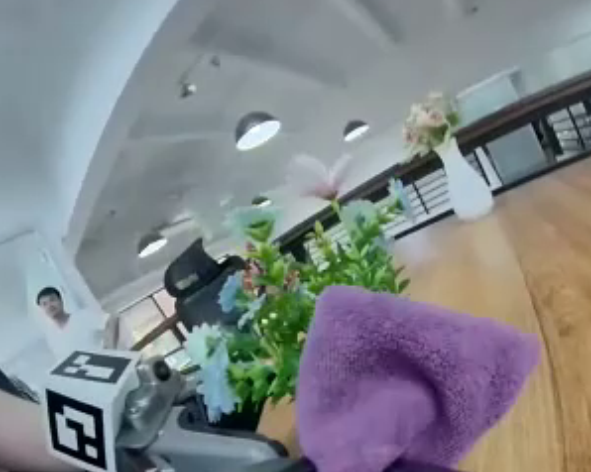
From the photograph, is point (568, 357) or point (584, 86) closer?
point (568, 357)

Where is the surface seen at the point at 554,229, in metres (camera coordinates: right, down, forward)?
(0.385, -0.032, 0.358)

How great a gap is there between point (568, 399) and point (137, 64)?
1.974 metres

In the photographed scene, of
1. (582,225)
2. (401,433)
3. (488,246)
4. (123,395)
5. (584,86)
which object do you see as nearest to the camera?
(401,433)

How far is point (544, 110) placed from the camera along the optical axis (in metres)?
0.725

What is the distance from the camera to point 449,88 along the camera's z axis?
5013 mm

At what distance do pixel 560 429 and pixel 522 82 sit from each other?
21.620 feet

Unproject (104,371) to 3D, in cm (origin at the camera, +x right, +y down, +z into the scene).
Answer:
(-14.7, 9.2, 19.6)

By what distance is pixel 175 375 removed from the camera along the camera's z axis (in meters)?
0.226

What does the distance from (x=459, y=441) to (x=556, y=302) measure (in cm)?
23.5

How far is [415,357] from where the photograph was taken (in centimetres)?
8.6

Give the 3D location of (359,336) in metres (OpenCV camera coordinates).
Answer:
(0.021, 0.032, 0.092)

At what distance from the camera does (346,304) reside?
0.097 m

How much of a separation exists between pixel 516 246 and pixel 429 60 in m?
5.999

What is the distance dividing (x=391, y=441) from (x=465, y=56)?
6.462 m

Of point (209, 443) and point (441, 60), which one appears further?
point (441, 60)

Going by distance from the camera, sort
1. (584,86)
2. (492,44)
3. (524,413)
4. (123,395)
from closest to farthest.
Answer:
(524,413)
(123,395)
(584,86)
(492,44)

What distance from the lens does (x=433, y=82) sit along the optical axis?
16.709 feet

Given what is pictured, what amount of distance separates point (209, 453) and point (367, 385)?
133 millimetres

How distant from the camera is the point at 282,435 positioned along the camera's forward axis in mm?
277

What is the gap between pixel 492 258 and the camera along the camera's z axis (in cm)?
39.3

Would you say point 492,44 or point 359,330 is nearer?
point 359,330

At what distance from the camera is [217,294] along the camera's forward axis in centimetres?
124.6
